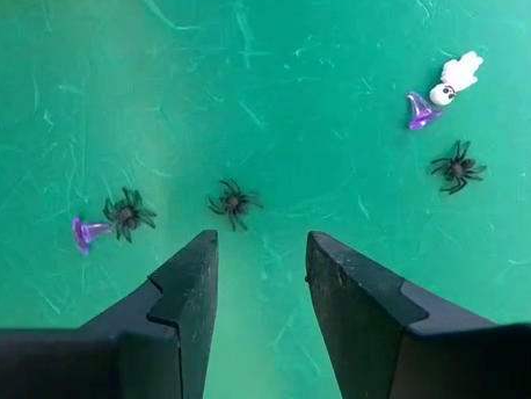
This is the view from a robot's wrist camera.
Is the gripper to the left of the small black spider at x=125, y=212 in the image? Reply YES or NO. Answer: NO
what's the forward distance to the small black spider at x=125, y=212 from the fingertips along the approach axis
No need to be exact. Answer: 5 in
